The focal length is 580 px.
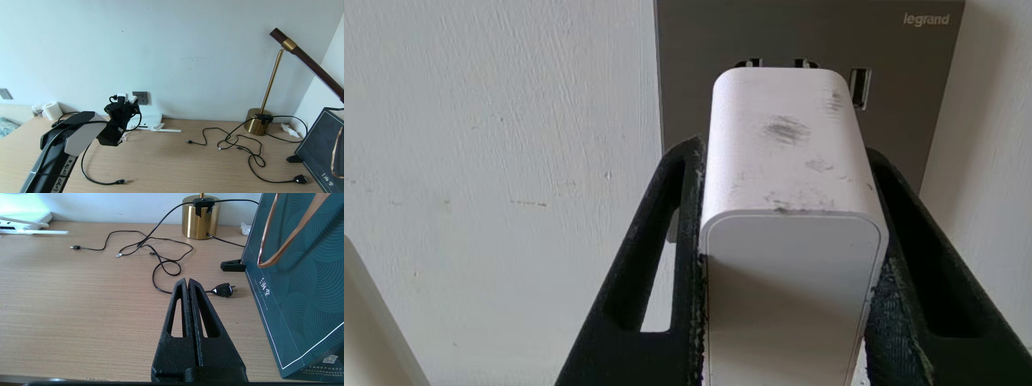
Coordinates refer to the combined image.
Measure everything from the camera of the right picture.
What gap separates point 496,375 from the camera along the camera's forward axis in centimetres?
26.2

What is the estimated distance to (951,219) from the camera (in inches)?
7.87

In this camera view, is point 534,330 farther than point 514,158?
Yes

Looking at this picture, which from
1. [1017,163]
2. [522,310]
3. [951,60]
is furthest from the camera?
[522,310]

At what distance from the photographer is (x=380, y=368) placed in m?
0.106

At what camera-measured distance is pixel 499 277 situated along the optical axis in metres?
0.228

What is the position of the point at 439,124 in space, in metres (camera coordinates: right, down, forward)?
(-0.080, -0.022, 0.191)

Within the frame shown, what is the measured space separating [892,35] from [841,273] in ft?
0.302

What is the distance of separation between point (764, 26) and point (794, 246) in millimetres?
86

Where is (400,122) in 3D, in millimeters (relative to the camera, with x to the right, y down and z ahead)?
(-92, -23, 191)

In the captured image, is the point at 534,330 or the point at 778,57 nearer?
the point at 778,57

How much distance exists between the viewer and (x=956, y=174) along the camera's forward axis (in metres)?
0.190

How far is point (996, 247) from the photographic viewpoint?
206mm

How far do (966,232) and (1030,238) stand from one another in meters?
0.025

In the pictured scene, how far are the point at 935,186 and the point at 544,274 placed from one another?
14.8 centimetres

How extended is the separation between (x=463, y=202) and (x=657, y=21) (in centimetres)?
10.0

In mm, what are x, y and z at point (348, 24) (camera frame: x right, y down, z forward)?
(-99, -49, 172)

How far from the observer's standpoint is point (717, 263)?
0.095 meters

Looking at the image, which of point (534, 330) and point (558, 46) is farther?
point (534, 330)

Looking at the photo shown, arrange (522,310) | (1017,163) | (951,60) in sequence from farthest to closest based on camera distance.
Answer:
(522,310) > (1017,163) > (951,60)

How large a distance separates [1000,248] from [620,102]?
14.7cm

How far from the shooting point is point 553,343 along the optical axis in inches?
9.79

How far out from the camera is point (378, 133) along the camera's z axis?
0.637 ft
